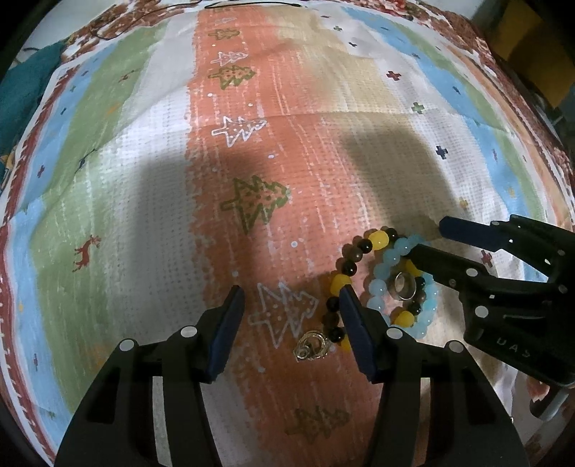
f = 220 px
* **the striped cloth at (151, 201) z-depth:** 12.9 cm
* **range to the spot at (216, 286):** 12.0 cm
* **the spot at (274, 192) camera depth:** 13.9 cm
* **the striped cloth at (151, 201) → the spot at (128, 343) length:** 10.0 cm
* **greater camera distance (the spot at (279, 78), the spot at (420, 338)):** the spot at (279, 78)
* **camera proximity the spot at (170, 221) vs the spot at (128, 343):** the spot at (128, 343)
* **sensor-to-spot at (247, 308) distance:** 12.0 cm
* **point-to-point distance the spot at (170, 221)–the spot at (279, 78):** 16.4 cm
